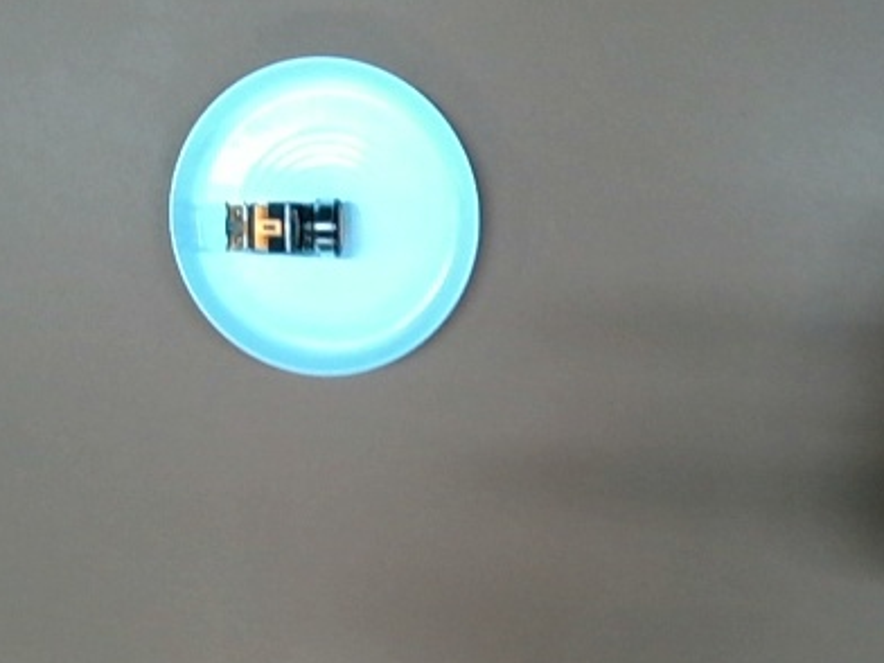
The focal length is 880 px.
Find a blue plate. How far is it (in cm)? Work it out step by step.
Position in the image: (312, 127)
Edge pixels: (324, 57), (324, 375)
Size in the image = 375 - 57 = 318 px
Real size ≈ 18.7 cm
Distance = focal length · real size / size in the image = 880 · 18.7 / 318 = 51.7 cm
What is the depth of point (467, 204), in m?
0.520
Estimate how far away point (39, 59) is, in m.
0.518
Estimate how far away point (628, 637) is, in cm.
60.2
